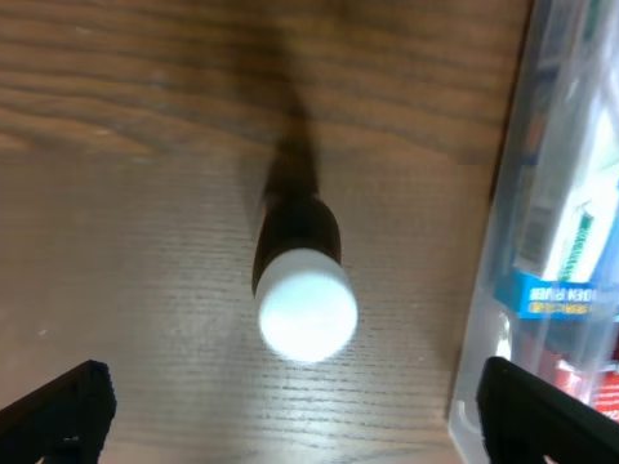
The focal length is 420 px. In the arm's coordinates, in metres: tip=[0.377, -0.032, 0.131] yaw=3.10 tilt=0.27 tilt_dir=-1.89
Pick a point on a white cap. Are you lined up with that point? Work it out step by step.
White cap: at (306, 302)
Spot straight below the gripper: (275, 331)
Gap right in the picture: about 0.009 m
Gap up in the picture: about 0.008 m
Picture right, in the arm's axes = (cos(yaw), sin(yaw)) = (cos(3.10), sin(3.10)) = (-0.999, 0.042)
Picture up, in the arm's axes = (-sin(yaw), cos(yaw)) = (-0.042, -0.999)
Move = gap right * picture right + gap up * picture up = 0.009 * (-0.999, 0.042) + 0.008 * (-0.042, -0.999) = (-0.009, -0.008) m
Goal = tip + move = (0.377, -0.032) + (-0.009, -0.008) = (0.368, -0.040) m
Length of the move = sqrt((-0.009)^2 + (-0.008)^2) = 0.012 m
Lined up (within 0.02 m)? 0.012 < 0.02, so yes
